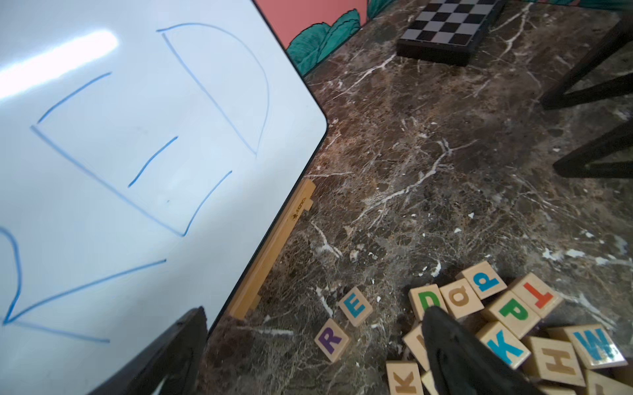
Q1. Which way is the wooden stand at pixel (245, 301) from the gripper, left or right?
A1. Horizontally, the wooden stand at pixel (245, 301) is offset from the gripper to the left.

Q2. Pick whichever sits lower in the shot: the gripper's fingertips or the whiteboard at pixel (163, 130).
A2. In the shot, the gripper's fingertips appear lower than the whiteboard at pixel (163, 130).

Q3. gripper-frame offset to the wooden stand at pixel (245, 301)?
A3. The hand-frame displacement from the fingertips to the wooden stand at pixel (245, 301) is 79 mm left, 143 mm down and 121 mm forward.

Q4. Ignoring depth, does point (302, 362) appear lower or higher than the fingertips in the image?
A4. In the image, point (302, 362) appears lower than the fingertips.

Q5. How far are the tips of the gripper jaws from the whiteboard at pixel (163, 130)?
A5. Straight-line range from the fingertips to the whiteboard at pixel (163, 130): 216 mm.

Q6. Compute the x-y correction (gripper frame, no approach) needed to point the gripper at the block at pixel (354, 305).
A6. Aligning the claw with the block at pixel (354, 305) in gripper coordinates takes 51 mm right and 137 mm down.

